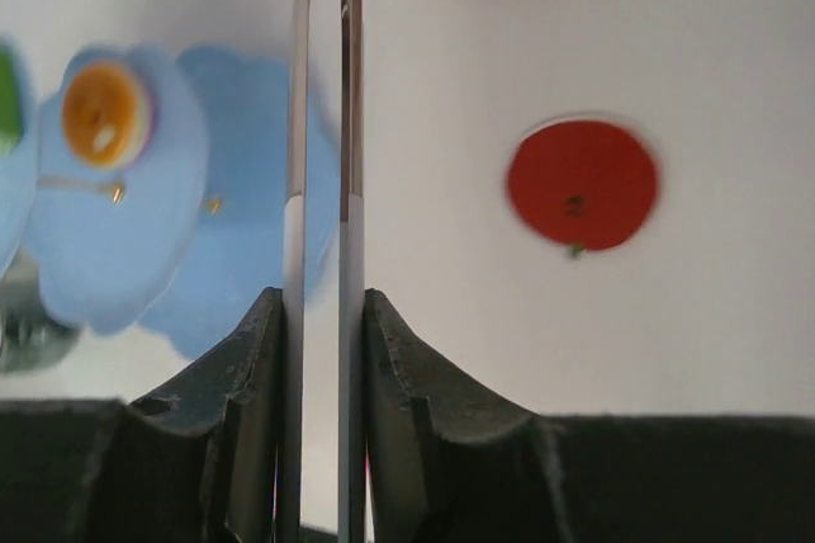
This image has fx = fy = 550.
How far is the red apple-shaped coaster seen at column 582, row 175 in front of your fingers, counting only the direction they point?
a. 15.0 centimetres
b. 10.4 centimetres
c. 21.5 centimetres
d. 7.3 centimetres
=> a
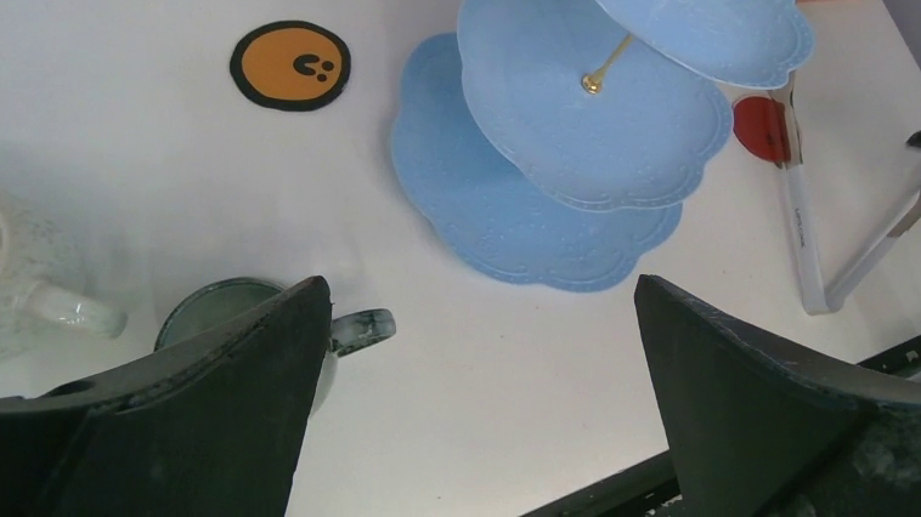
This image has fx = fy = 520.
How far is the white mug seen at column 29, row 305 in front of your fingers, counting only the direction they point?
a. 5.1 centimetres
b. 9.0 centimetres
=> a
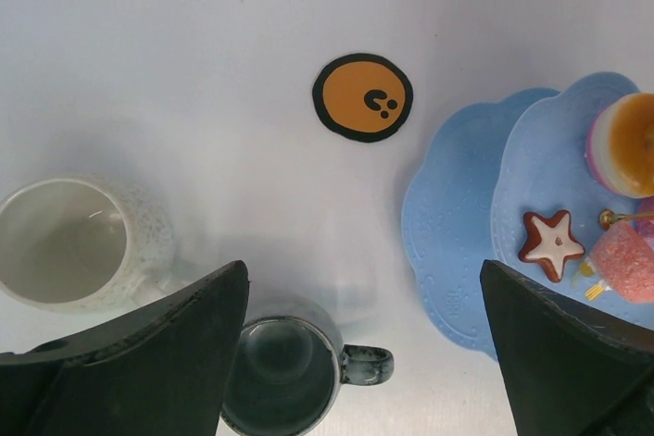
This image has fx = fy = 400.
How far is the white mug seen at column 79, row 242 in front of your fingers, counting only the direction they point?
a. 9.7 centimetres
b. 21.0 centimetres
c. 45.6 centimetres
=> a
